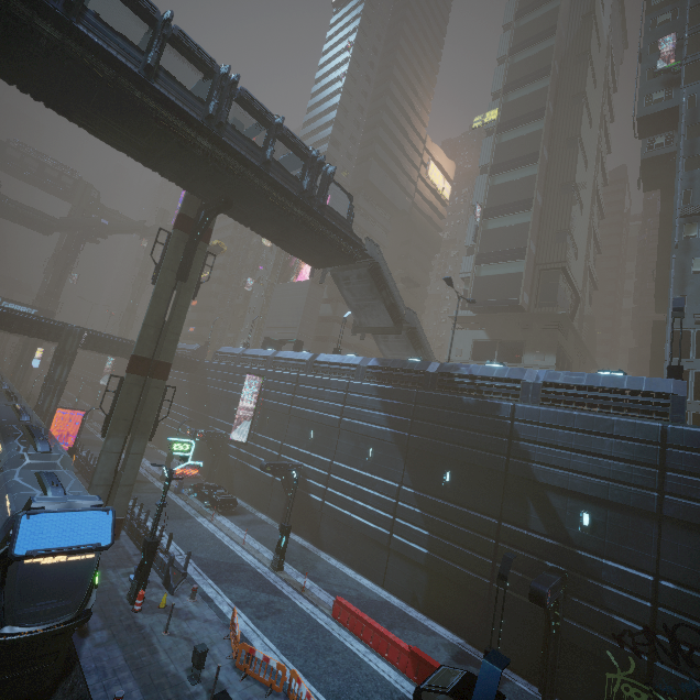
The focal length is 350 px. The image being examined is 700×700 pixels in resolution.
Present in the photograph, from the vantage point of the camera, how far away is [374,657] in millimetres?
14779

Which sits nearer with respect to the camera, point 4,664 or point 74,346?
point 4,664

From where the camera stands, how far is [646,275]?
242 feet

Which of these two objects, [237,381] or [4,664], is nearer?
[4,664]

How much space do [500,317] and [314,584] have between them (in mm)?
33216

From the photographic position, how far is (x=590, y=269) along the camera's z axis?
48443mm

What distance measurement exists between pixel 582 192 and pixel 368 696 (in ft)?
169

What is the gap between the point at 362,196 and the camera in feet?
184

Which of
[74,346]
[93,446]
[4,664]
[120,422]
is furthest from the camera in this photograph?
[93,446]

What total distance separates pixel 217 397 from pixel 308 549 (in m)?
21.0

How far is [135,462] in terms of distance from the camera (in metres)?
20.2

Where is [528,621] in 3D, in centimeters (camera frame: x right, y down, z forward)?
(807, 1226, 1599)

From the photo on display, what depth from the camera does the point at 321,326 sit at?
5244 cm

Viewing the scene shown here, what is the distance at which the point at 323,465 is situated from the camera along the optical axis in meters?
26.3

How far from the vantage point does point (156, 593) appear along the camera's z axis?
51.7 feet

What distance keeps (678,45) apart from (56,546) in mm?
56455

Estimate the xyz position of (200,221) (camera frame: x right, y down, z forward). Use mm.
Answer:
(-9077, -7788, 21330)

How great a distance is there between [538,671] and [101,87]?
3069 centimetres

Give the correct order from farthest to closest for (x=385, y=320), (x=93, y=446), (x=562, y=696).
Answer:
(x=93, y=446) > (x=385, y=320) > (x=562, y=696)

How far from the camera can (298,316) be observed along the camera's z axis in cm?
5180

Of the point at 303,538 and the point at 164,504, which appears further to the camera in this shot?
the point at 303,538

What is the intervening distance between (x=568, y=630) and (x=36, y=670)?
19182mm

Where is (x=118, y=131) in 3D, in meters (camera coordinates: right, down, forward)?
(-11.05, -10.41, 16.70)
